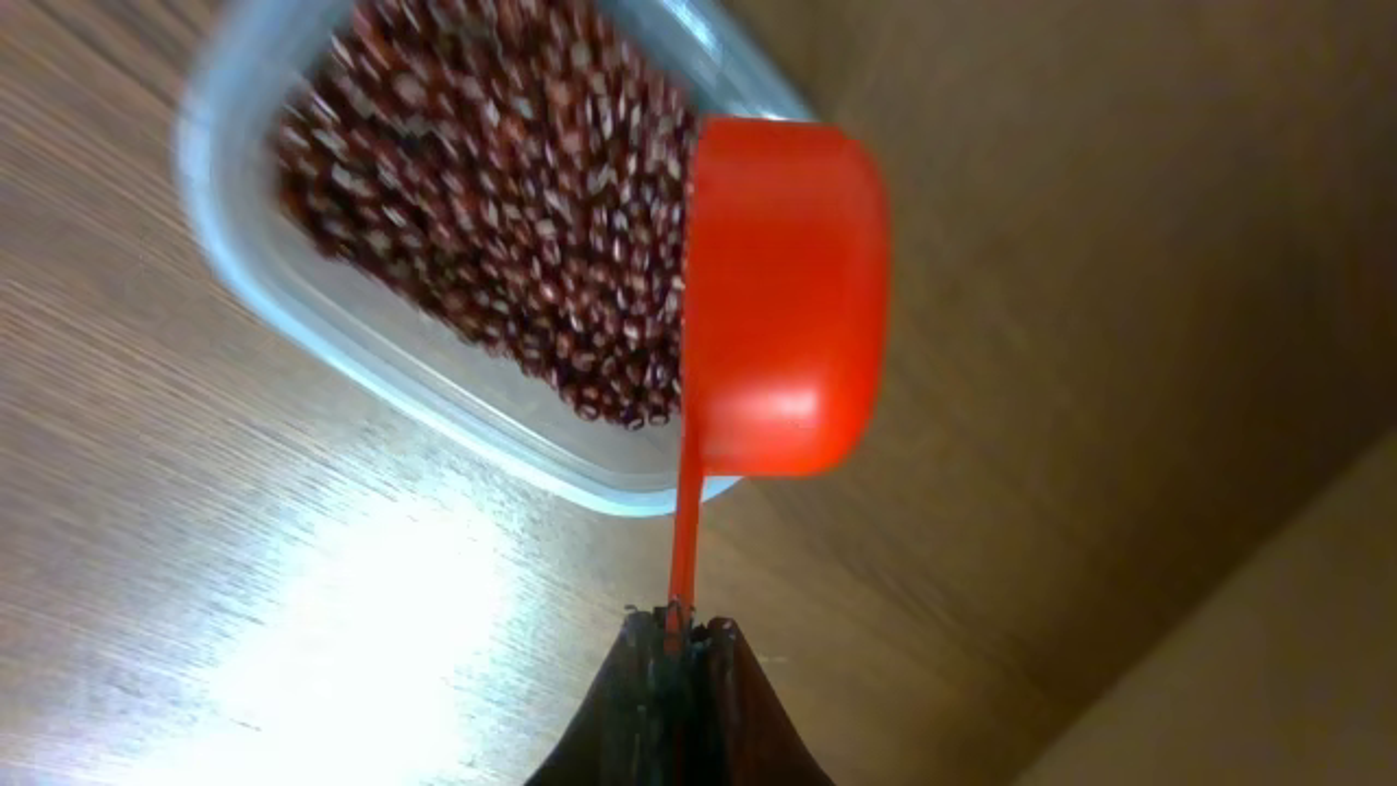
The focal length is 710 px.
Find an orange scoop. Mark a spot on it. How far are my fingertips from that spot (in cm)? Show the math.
Where the fingertips would meet: pixel (690, 651), depth ≈ 9.5 cm
Orange scoop: pixel (789, 199), depth ≈ 10.1 cm
Ahead = object depth - fingertip depth = 10.1 - 9.5 = 0.6 cm
Right of the fingertips ≈ 1.4 cm
Down from the fingertips ≈ -6.2 cm
Total distance = √(ahead² + right² + down²) = √(0.6² + 1.4² + (-6.2)²) = 6.4 cm
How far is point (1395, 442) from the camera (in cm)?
48.2
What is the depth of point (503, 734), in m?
0.333
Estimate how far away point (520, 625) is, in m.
0.309
